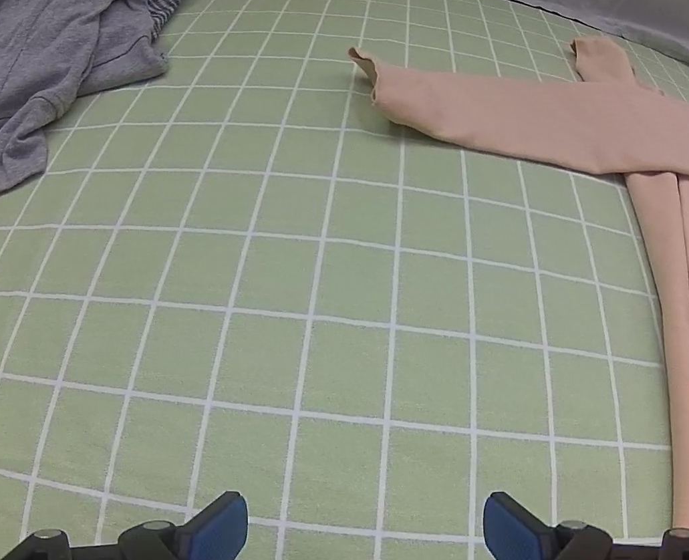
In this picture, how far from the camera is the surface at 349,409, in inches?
8
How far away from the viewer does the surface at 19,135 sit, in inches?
11
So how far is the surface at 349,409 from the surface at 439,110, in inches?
9
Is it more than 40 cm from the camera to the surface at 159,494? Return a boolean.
False
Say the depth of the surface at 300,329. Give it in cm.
23
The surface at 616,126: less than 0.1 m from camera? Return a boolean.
False
